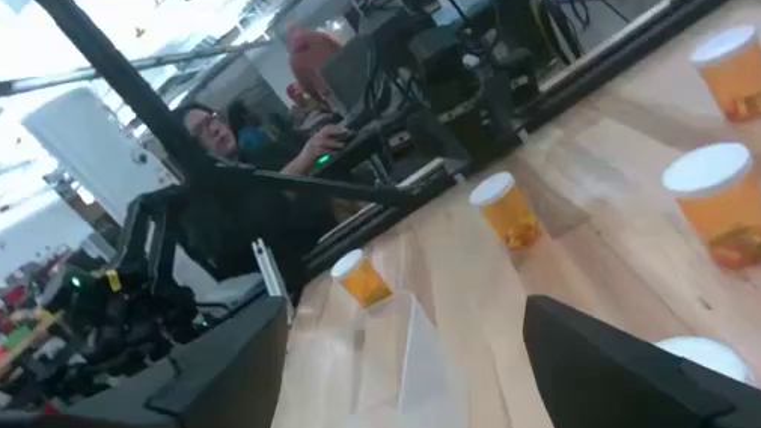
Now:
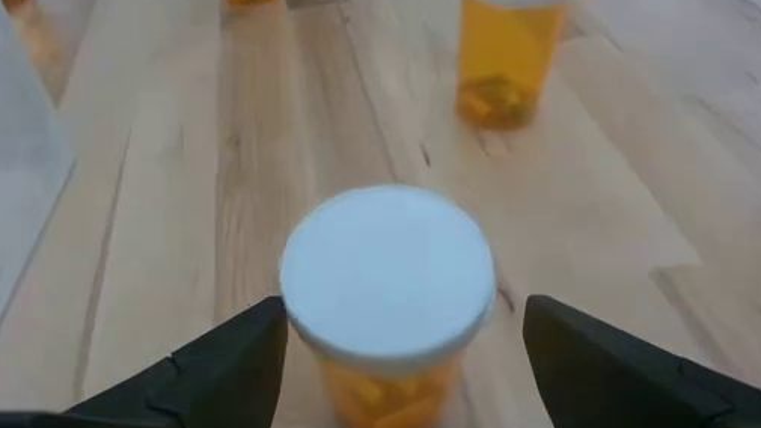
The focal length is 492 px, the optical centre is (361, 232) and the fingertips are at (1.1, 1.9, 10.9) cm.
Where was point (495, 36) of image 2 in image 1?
[715, 211]
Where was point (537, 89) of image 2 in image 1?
out of view
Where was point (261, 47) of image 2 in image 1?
[548, 272]
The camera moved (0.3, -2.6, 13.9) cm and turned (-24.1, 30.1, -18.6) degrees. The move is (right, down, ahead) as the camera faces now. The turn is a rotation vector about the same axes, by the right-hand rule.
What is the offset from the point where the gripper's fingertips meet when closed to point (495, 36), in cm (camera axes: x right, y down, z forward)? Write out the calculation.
Match in image 1: (715, 211)
Lens distortion: too large to triangulate
Depth by eye ~ 19.4 cm
Right of the camera = (x - centre x) * depth / focal length = (495 - 361) * 19.4 / 492 = 5.3 cm
Down from the camera = (y - centre y) * depth / focal length = (36 - 232) * 19.4 / 492 = -7.7 cm
From the fingertips = (right, down, depth) - fingertips = (5.3, -7.7, 19.4) - (1.1, 1.9, 10.9) = (4.2, -9.6, 8.5) cm
If I closed now, would that point be between the fingertips? no
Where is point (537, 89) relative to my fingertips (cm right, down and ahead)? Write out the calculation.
Match in image 1: out of view, so can't triangulate
Depth by eye ~ 21.5 cm
Right of the camera = (x - centre x) * depth / focal length = (537 - 361) * 21.5 / 492 = 7.7 cm
Down from the camera = (y - centre y) * depth / focal length = (89 - 232) * 21.5 / 492 = -6.2 cm
From the fingertips = (right, down, depth) - fingertips = (7.7, -6.2, 21.5) - (1.1, 1.9, 10.9) = (6.6, -8.1, 10.6) cm
If I closed now, would that point be between the fingertips? no
